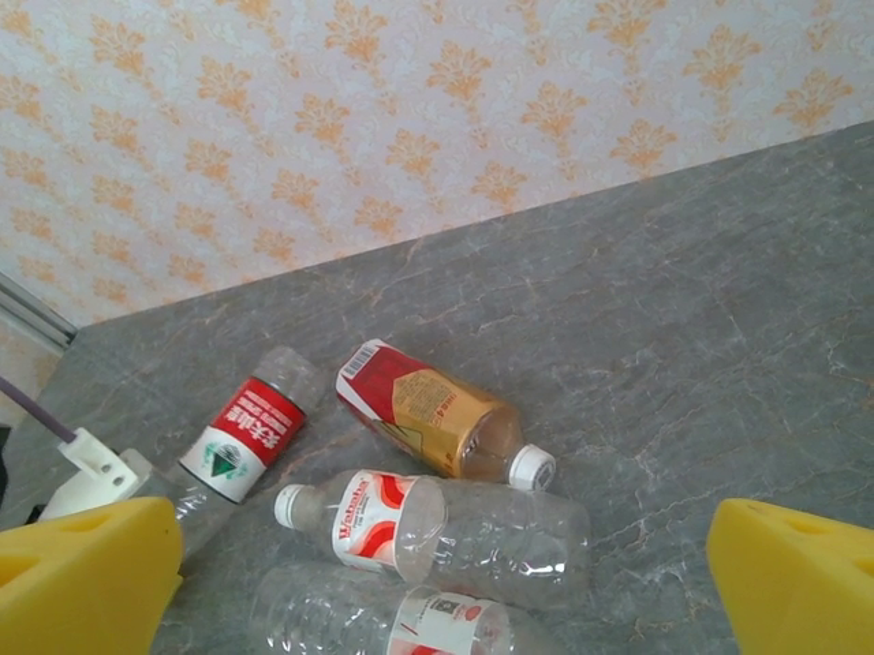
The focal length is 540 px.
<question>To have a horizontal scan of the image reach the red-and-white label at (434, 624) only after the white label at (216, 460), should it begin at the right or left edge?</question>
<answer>Left.</answer>
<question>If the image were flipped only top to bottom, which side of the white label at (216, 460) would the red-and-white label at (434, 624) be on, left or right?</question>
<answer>Right.</answer>
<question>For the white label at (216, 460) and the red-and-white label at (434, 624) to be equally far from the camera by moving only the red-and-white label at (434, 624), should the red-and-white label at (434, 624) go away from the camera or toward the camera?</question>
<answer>Away from the camera.</answer>
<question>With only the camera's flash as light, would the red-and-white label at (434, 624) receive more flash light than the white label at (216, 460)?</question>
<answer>Yes.</answer>
